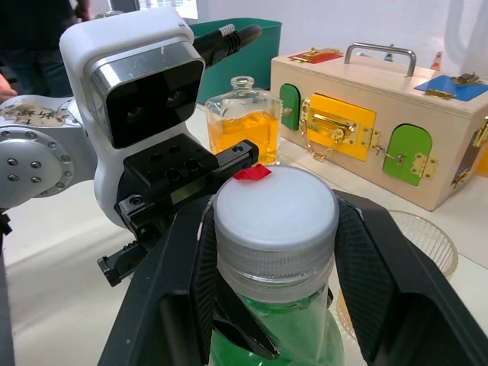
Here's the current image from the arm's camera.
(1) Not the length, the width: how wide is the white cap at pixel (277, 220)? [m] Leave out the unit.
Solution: 0.033
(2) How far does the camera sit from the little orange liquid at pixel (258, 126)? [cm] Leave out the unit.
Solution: 40.0
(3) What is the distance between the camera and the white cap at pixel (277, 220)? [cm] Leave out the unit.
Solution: 8.1
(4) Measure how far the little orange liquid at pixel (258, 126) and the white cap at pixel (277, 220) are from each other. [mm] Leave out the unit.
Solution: 330
